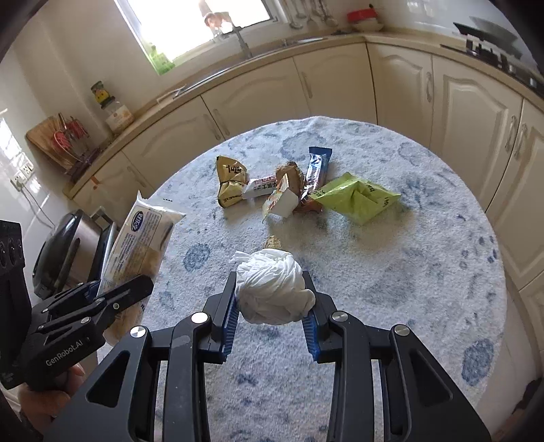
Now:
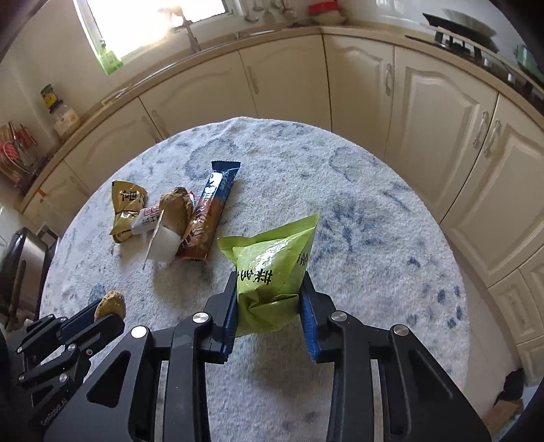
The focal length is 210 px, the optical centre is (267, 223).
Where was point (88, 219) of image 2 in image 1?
[174, 194]
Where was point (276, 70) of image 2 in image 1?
[328, 76]
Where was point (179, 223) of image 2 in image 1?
[293, 187]
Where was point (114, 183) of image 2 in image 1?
[218, 157]
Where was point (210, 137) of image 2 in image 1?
[297, 130]
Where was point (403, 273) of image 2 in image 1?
[455, 223]
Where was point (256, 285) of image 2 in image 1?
[381, 209]
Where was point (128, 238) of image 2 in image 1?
[234, 204]
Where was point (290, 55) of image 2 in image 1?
[339, 62]
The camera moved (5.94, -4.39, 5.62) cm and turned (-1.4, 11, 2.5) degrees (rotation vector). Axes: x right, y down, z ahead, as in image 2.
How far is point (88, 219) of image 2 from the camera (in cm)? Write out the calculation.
Match in image 1: (174, 194)
Lens distortion: too large to triangulate
Estimated depth ≈ 24.8 cm
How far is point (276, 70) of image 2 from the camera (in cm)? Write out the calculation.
Match in image 1: (328, 76)
Lens distortion: too large to triangulate
Estimated depth ≈ 71.9 cm
